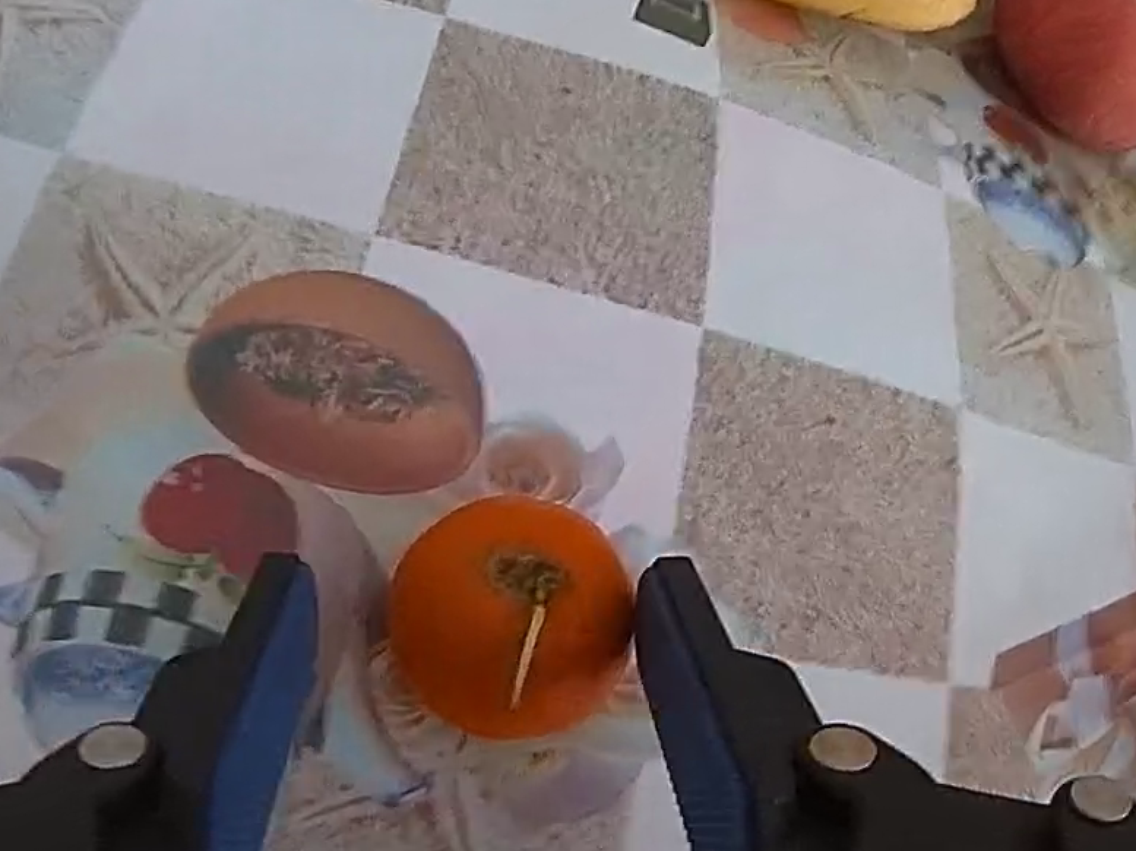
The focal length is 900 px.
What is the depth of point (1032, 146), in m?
0.231
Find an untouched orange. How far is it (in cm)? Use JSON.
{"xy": [510, 616], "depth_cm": 11.5}
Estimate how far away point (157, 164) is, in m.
0.168
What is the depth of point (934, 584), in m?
0.162
